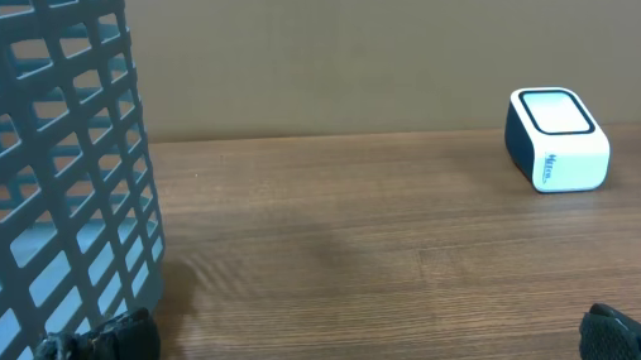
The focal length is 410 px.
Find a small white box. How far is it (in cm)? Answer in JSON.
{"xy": [556, 144], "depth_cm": 44.9}
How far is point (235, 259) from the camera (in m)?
0.379
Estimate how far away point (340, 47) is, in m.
0.570
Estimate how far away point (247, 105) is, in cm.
60.4
